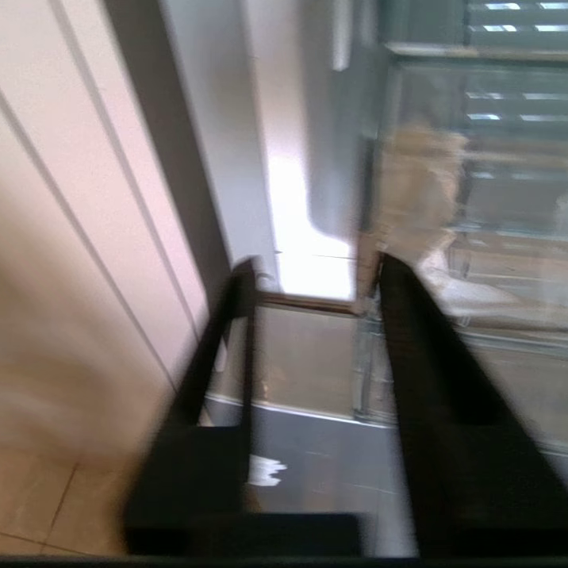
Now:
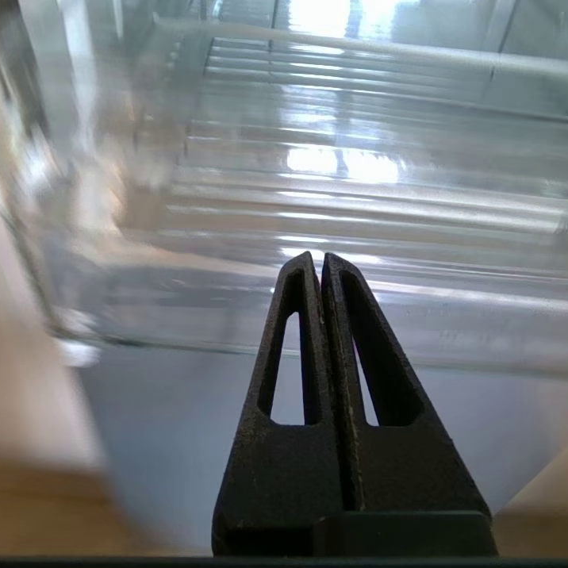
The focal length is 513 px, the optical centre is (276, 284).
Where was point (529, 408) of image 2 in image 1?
out of view
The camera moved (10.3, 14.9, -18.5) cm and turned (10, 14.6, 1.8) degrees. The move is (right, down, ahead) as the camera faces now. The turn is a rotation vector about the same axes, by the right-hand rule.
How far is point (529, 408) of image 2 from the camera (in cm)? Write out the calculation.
In image 1: out of view, so can't triangulate
Depth by eye ≈ 59.7 cm
